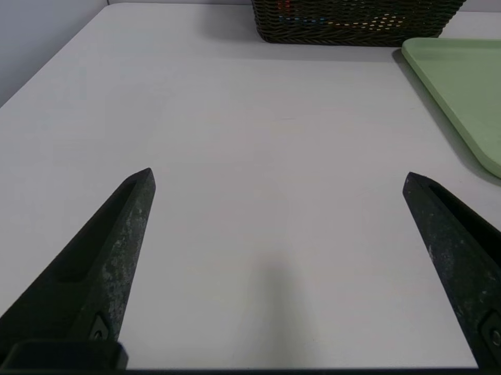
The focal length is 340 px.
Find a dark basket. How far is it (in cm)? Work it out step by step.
Pixel: (354, 22)
Opposite edges: (256, 23), (446, 23)
Apparent size = 446 − 256 = 190 px
Actual size ≈ 23.6 cm
Distance from the camera = focal length × actual size ÷ apparent size = 340 × 23.6 ÷ 190 = 42.2 cm
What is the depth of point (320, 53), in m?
0.418
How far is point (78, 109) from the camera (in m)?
0.319
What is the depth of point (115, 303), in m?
0.084
